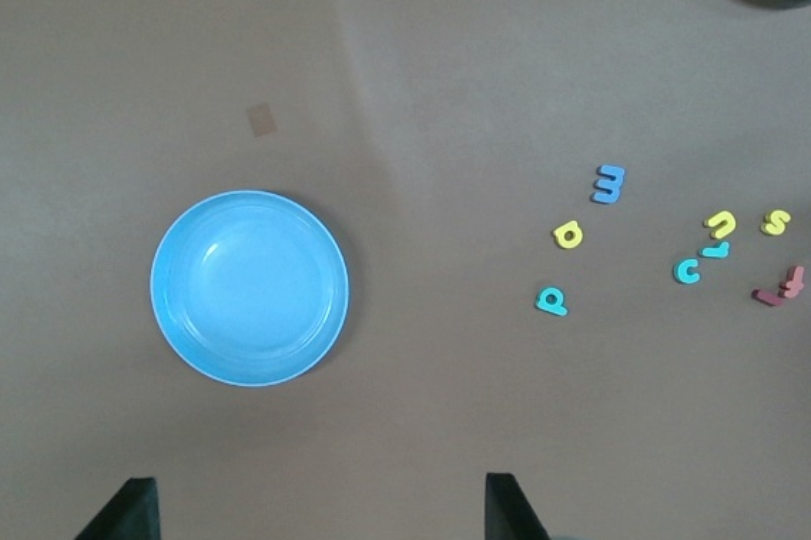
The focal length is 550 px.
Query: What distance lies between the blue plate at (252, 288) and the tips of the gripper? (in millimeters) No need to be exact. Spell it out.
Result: four hundred twenty millimetres
